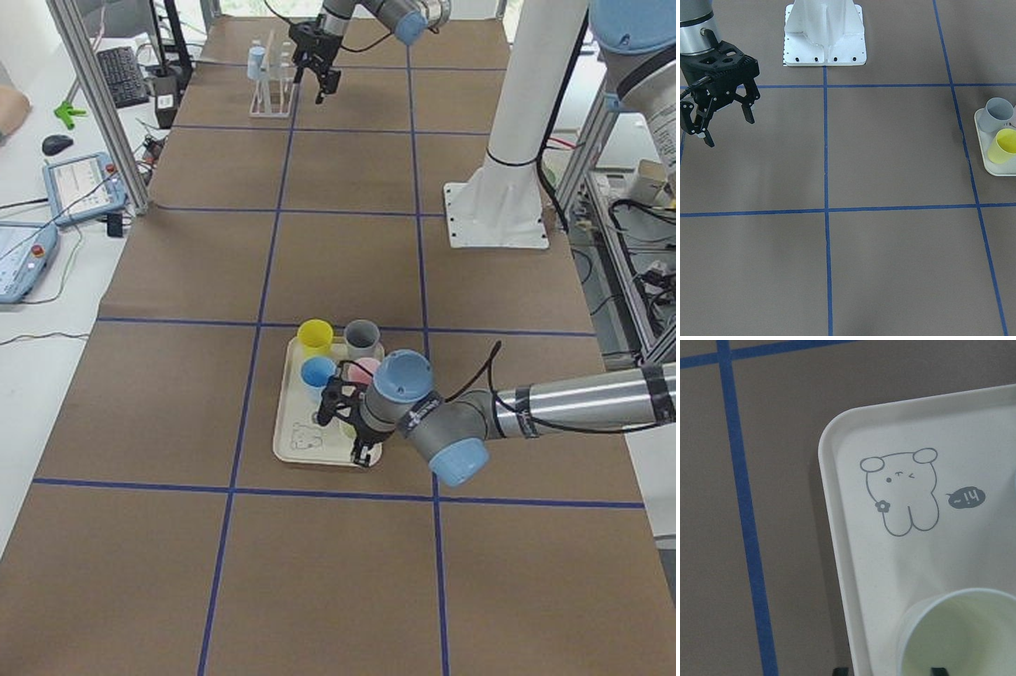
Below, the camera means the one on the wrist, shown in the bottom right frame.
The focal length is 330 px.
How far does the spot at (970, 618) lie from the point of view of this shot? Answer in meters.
0.215 meters or so.
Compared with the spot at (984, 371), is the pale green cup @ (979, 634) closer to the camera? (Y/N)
Y
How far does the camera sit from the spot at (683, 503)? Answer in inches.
Approximately 9.6 inches.
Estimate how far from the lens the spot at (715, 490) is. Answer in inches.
Looks like 9.6 inches.
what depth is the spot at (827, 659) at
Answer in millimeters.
221 millimeters or so.
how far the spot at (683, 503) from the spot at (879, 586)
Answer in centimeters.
approx 15.3 centimeters
